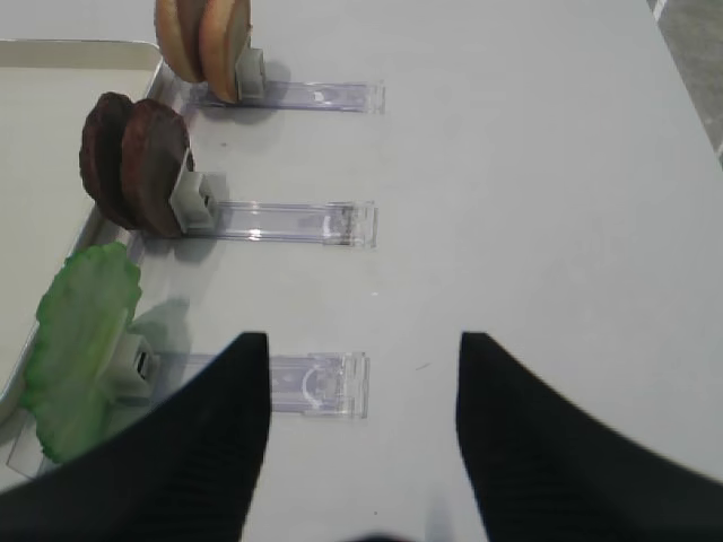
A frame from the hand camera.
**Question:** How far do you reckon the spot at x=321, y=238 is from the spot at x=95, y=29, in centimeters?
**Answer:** About 33.3 cm

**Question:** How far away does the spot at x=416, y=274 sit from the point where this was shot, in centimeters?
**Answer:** About 36.5 cm

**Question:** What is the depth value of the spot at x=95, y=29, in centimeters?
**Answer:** About 52.5 cm

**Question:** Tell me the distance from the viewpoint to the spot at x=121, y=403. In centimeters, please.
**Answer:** About 30.3 cm

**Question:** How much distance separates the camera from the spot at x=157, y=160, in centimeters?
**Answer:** About 32.3 cm

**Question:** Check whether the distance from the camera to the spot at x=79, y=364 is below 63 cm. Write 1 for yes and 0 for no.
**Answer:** 1

